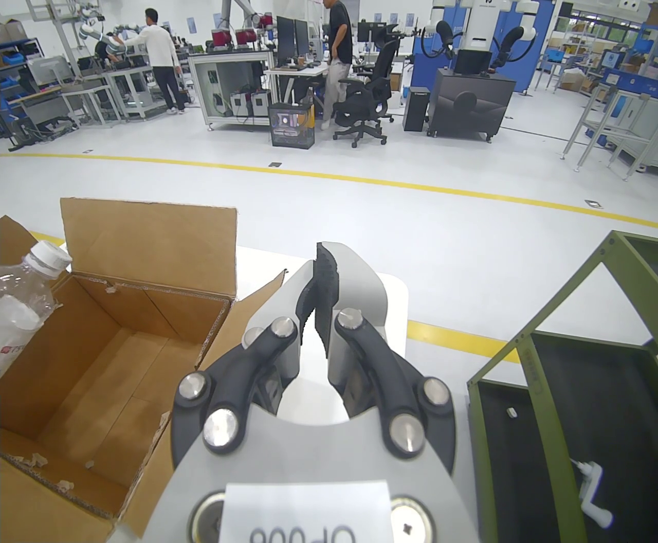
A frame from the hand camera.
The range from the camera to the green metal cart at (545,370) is fifty-five centimetres.
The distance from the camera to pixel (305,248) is one hundred fifty-seven centimetres.
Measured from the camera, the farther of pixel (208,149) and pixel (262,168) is pixel (208,149).
